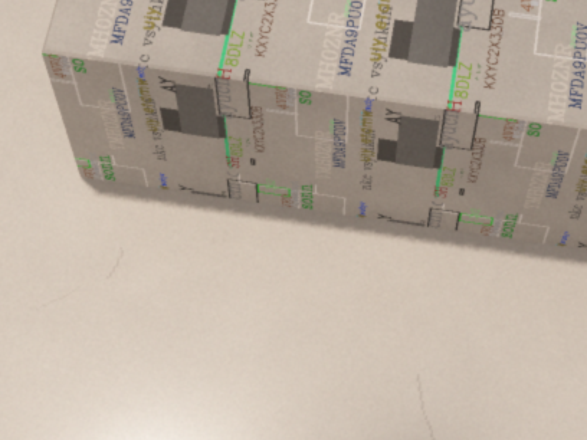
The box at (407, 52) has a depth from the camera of 40 centimeters.
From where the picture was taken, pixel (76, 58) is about 41 centimeters away.
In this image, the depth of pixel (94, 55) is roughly 40 centimeters.
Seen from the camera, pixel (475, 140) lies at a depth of 41 centimeters.
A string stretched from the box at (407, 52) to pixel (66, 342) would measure 14 centimeters.
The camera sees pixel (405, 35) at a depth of 41 centimeters.
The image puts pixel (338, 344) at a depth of 44 centimeters.
